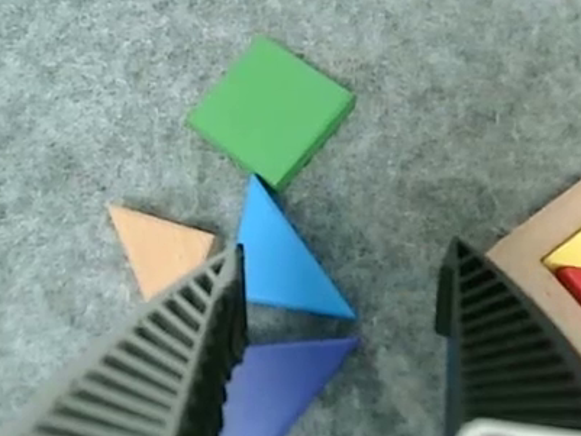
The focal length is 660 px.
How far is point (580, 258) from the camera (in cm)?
16.0
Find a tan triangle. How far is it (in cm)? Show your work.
Location: (164, 251)
Edge pixels: (127, 253), (191, 227)
Size in the image = sqrt((191 - 127)**2 + (253 - 227)**2) = 69 px
Actual size ~ 1.9 cm
Distance from the camera = focal length * actual size / size in the image = 660 * 1.9 / 69 = 18.2 cm
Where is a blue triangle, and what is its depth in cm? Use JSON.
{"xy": [286, 277], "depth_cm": 16.9}
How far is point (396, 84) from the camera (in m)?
0.19
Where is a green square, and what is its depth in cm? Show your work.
Location: (273, 110)
Edge pixels: (234, 158), (308, 63)
Size in the image = sqrt((308 - 234)**2 + (158 - 63)**2) = 120 px
Actual size ~ 3.4 cm
Distance from the camera = focal length * actual size / size in the image = 660 * 3.4 / 120 = 18.7 cm
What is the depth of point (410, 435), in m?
0.16
